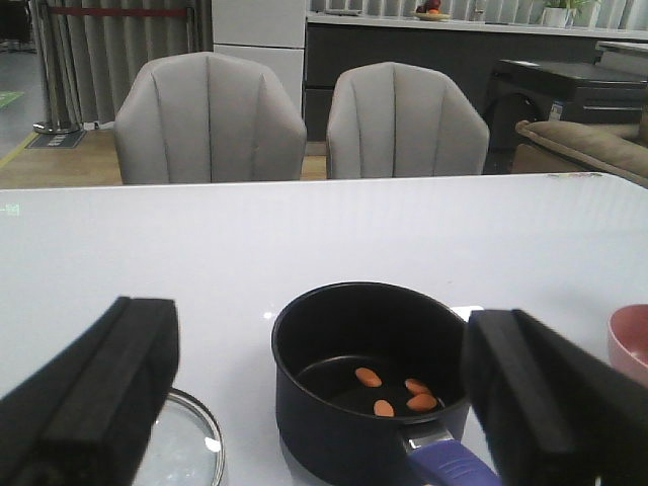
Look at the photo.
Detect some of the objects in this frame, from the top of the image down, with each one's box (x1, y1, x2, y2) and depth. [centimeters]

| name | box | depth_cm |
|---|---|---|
| beige upholstered chair | [114, 52, 306, 184] | 132.9 |
| black printer | [482, 60, 648, 155] | 216.4 |
| beige upholstered chair | [327, 63, 489, 178] | 142.6 |
| brown cushion | [516, 120, 648, 187] | 161.8 |
| black pot | [272, 282, 469, 486] | 49.4 |
| orange almond | [354, 368, 382, 388] | 47.2 |
| orange almond | [405, 378, 431, 395] | 46.0 |
| glass pot lid | [133, 389, 225, 486] | 39.9 |
| orange almond | [407, 393, 437, 412] | 44.7 |
| orange almond | [374, 400, 395, 417] | 43.6 |

